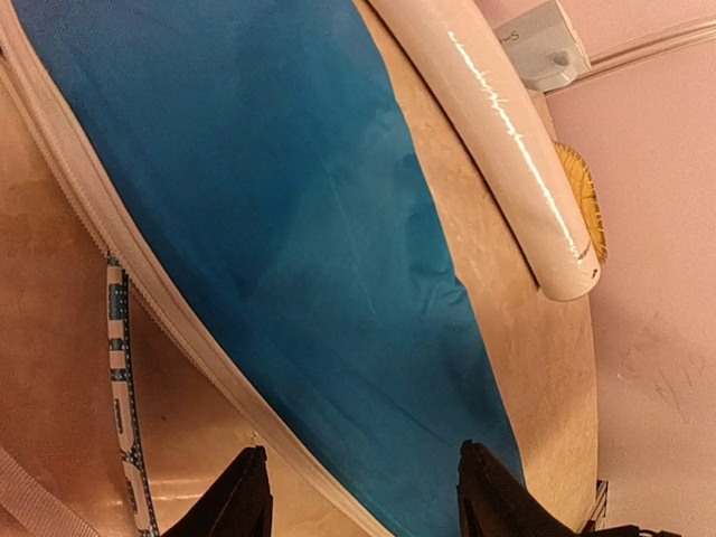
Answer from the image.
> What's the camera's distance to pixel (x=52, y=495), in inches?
3.3 in
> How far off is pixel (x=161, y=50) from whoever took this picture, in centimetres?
13.2 cm
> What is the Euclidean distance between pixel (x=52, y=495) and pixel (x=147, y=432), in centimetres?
4.2 cm
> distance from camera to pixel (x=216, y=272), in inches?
5.5 in
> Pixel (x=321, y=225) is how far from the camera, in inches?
6.9 in
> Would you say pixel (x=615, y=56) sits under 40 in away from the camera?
Yes
